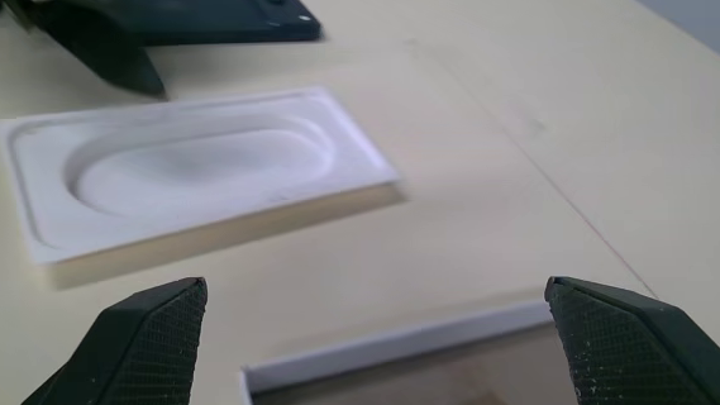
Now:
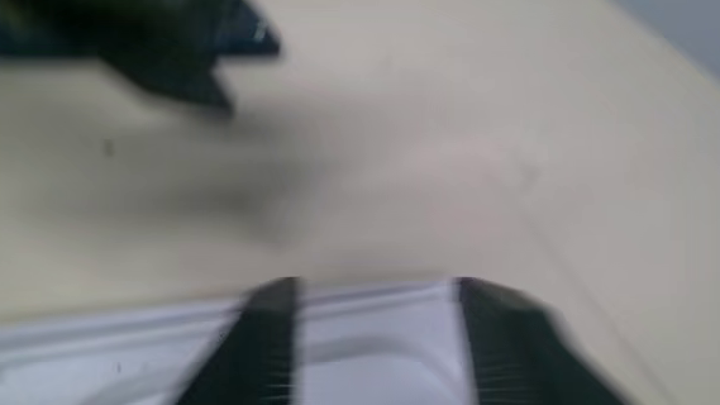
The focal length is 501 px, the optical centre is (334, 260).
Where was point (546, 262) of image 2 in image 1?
[540, 194]
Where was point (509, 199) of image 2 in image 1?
[510, 147]
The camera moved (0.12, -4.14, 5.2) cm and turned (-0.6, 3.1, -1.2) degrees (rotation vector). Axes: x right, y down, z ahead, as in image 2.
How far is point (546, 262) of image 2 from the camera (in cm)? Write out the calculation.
Same point in image 1: (540, 194)
Lens distortion: small
With the camera's turn undone = (540, 194) rotated by (0.6, -3.1, 1.2) degrees = (511, 194)
Disparity in y = 194 - 262 = -68 px
Pixels from centre = 194 - 260 = -66 px
Depth = (focal length * move down - pixels from centre * move ahead) / disparity = (501 * (-4.14) - (-66) * 5.2) / (-68) = (-2074.14 - (-343.2)) / (-68) = -1730.94 / (-68) = 25.5 cm
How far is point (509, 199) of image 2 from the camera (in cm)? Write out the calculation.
Same point in image 1: (510, 147)
Lens distortion: small
With the camera's turn undone = (510, 147) rotated by (0.6, -3.1, 1.2) degrees = (483, 147)
Disparity in y = 147 - 199 = -52 px
Pixels from centre = 147 - 260 = -113 px
Depth = (focal length * move down - pixels from centre * move ahead) / disparity = (501 * (-4.14) - (-113) * 5.2) / (-52) = (-2074.14 - (-587.6)) / (-52) = -1486.54 / (-52) = 28.6 cm
